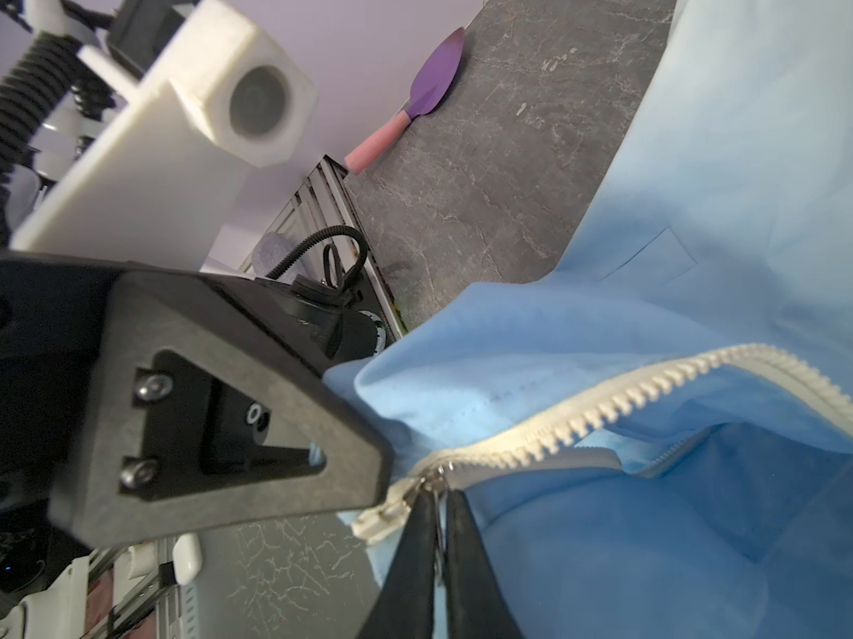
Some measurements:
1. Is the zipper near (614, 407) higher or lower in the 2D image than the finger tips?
higher
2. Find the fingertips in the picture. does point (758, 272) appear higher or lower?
higher
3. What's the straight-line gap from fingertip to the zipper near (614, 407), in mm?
52
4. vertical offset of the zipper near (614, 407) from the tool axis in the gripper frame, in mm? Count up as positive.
28
